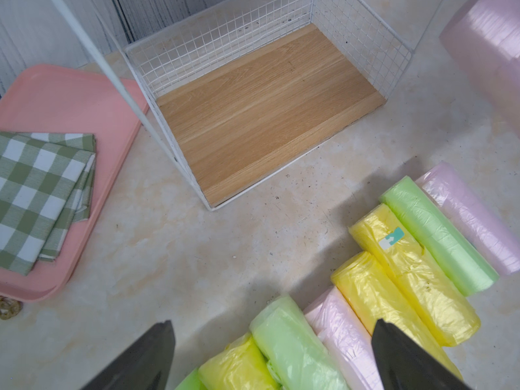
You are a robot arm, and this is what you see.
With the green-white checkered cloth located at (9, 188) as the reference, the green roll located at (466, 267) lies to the right in the picture.
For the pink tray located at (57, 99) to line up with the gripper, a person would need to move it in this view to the right.
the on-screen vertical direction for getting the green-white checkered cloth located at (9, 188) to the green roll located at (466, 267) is down
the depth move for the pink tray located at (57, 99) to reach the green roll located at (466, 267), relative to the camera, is closer
